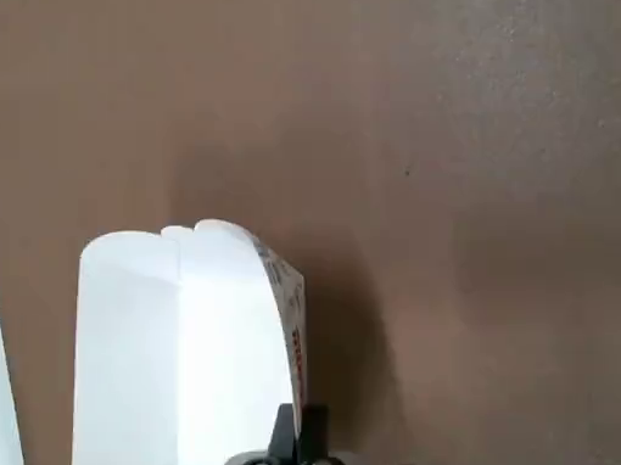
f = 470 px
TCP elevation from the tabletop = 0.05 m
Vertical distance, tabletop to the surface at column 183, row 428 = 0.03 m
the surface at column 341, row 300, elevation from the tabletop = 0.00 m
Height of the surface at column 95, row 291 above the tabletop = 0.05 m
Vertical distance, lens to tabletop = 0.18 m
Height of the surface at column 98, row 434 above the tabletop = 0.06 m
